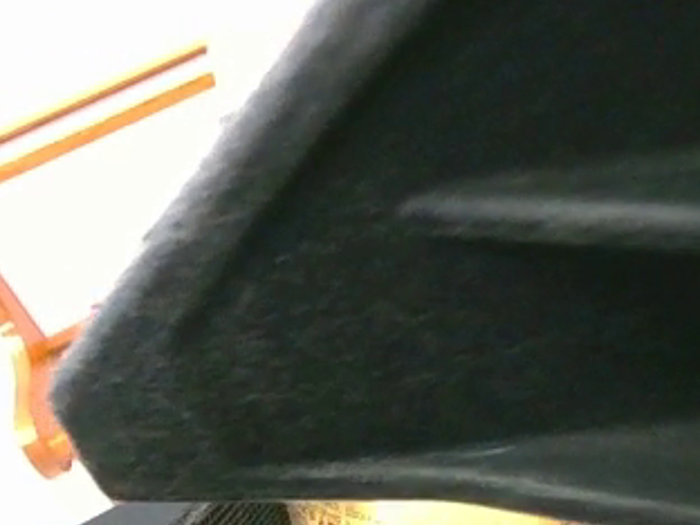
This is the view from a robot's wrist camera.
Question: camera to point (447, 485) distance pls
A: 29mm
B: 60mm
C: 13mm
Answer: B

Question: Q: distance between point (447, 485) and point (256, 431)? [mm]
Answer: 14mm

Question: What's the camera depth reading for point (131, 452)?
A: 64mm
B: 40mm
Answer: A

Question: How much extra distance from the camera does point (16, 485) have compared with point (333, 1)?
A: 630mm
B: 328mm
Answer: A

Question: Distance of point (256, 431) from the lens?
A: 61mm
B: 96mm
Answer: A

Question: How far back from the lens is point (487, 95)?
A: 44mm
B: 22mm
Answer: A

